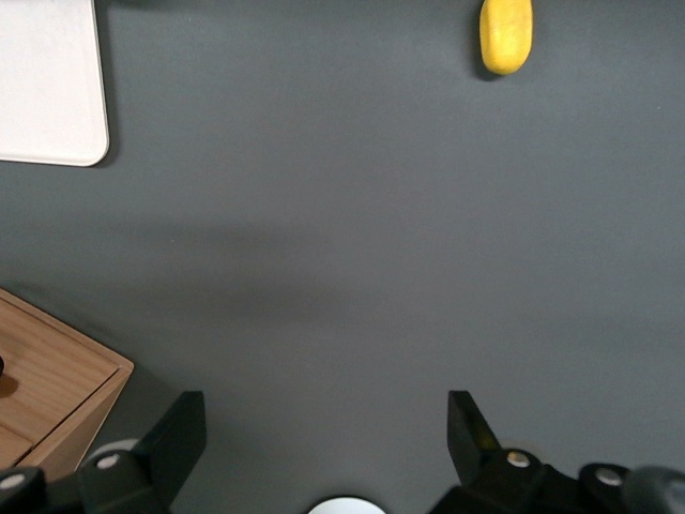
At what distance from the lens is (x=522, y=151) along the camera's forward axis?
1.552 ft

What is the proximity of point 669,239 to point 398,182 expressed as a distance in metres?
0.340

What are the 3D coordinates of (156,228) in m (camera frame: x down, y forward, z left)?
(-0.036, 0.515, 0.239)

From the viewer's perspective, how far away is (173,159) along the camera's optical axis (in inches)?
19.23

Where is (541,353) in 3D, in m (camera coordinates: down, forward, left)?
(0.129, 0.551, -0.260)

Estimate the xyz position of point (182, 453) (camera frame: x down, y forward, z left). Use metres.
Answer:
(0.059, 0.122, 0.049)

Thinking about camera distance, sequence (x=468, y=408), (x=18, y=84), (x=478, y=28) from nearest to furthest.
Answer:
(x=468, y=408)
(x=478, y=28)
(x=18, y=84)

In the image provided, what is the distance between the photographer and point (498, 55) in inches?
15.98

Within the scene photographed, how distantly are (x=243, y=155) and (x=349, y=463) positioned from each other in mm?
465

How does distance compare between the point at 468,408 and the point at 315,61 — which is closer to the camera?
the point at 468,408

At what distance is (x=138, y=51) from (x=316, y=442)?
557 millimetres

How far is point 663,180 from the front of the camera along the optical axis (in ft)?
1.569

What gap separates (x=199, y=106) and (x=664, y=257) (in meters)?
0.589

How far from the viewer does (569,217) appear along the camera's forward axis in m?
0.495

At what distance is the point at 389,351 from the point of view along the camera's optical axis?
557 mm

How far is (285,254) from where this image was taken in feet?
1.705

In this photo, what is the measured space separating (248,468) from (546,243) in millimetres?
534

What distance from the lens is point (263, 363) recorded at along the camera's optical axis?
0.568m

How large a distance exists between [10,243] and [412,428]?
59.6cm

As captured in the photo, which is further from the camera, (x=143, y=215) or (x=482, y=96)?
(x=143, y=215)

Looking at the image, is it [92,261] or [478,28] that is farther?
[92,261]

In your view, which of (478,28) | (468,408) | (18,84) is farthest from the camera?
(18,84)

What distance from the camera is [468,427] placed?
0.112 metres
